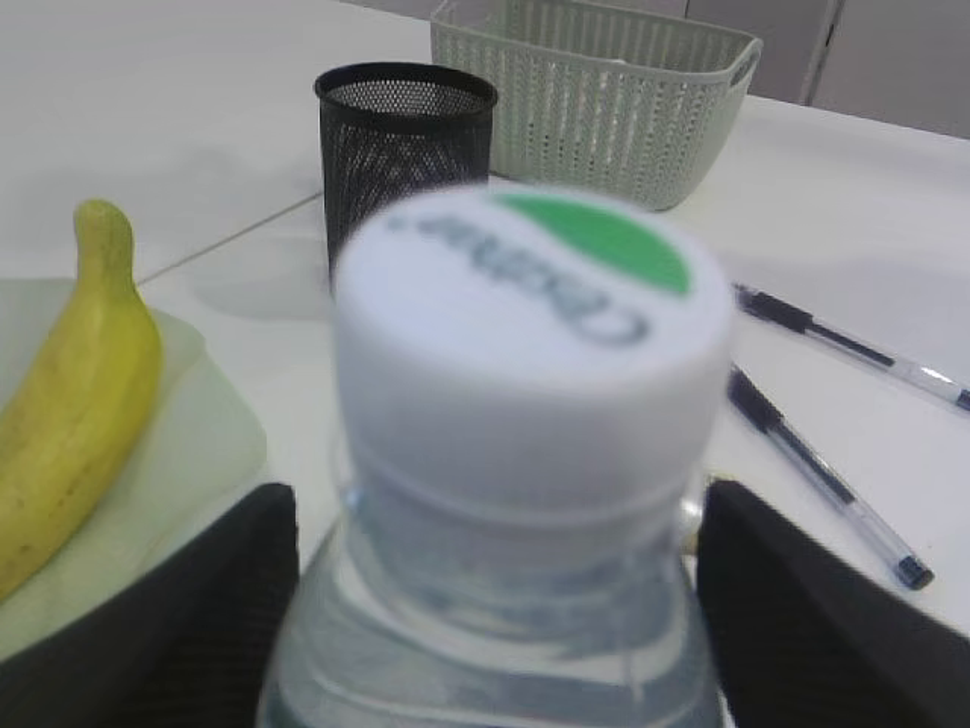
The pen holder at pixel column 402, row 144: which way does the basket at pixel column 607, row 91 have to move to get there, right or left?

left

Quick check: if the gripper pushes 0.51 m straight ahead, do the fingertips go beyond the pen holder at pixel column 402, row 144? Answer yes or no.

yes

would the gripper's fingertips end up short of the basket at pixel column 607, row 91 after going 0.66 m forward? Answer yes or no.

no

